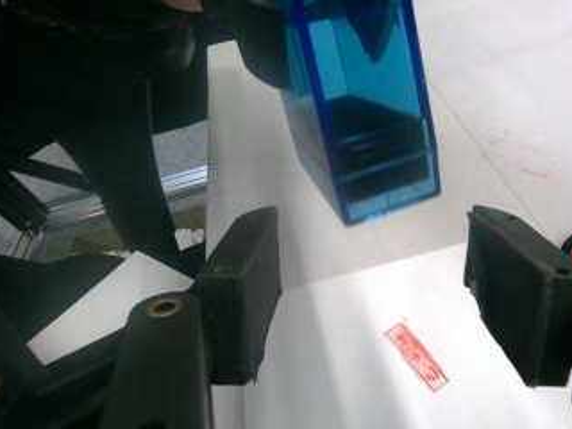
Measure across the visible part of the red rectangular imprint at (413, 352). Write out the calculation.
True span ≈ 3.3 cm
Edges: (393, 329), (441, 385)
Apparent span = √((441 - 393)² + (385 - 329)²) = 74 px
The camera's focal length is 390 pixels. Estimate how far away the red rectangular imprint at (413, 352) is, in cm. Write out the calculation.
Depth = focal length · true span / apparent span = 390 · 3.3 / 74 = 17.4 cm
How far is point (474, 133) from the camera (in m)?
0.286
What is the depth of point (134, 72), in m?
0.303
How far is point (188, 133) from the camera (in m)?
1.482
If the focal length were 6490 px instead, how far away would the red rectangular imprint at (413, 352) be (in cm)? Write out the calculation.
Depth = focal length · true span / apparent span = 6490 · 3.3 / 74 = 289.4 cm
